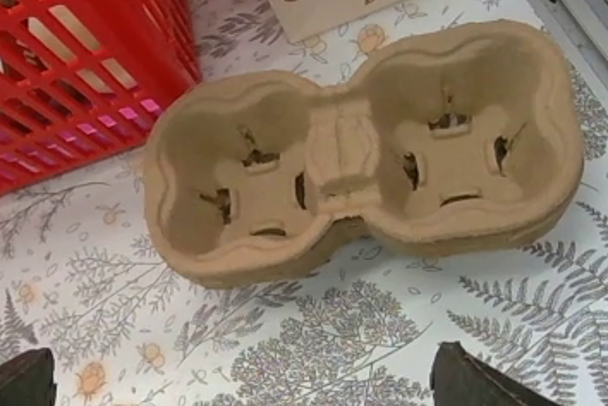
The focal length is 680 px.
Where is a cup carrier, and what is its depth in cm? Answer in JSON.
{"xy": [361, 150], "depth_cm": 32.5}
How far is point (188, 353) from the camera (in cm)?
40.8
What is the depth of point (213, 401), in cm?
39.6
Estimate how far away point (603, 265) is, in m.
0.341
